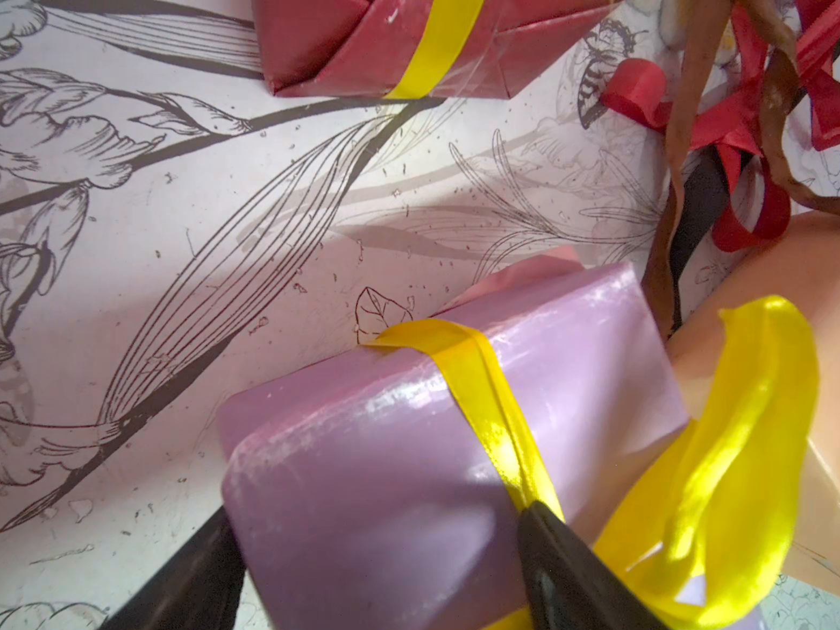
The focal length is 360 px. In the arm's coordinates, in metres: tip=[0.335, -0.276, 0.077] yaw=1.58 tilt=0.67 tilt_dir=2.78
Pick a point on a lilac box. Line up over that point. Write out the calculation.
Lilac box: at (368, 505)
Going straight down, the gripper lands at: (385, 520)
Error right in the image ≈ -0.009 m
Error up in the image ≈ 0.009 m
Image right, in the arm's axes = (cos(yaw), sin(yaw)) = (cos(1.58), sin(1.58)) = (-0.009, 1.000)
Image up, in the arm's axes = (-sin(yaw), cos(yaw)) = (-1.000, -0.009)
Move = error right × image right + error up × image up = -0.009 × (-0.009, 1.000) + 0.009 × (-1.000, -0.009) = (-0.009, -0.009) m
New position = tip + move = (0.335, -0.276) + (-0.009, -0.009) = (0.326, -0.285) m
Length of the move = √((-0.009)² + (-0.009)²) = 0.013 m
Lined up to begin with (within 0.02 m)? 0.013 < 0.02, so yes
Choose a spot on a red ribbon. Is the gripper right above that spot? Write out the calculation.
Red ribbon: at (727, 124)
Going straight down, the gripper lands at: (385, 520)
Error right in the image ≈ 0.239 m
Error up in the image ≈ 0.182 m
Image right, in the arm's axes = (cos(yaw), sin(yaw)) = (cos(1.58), sin(1.58)) = (-0.009, 1.000)
Image up, in the arm's axes = (-sin(yaw), cos(yaw)) = (-1.000, -0.009)
Move = error right × image right + error up × image up = 0.239 × (-0.009, 1.000) + 0.182 × (-1.000, -0.009) = (-0.184, 0.237) m
New position = tip + move = (0.335, -0.276) + (-0.184, 0.237) = (0.151, -0.039) m
Length of the move = √((-0.184)² + 0.237²) = 0.300 m
Lined up (within 0.02 m)? 0.300 ≥ 0.02, so no
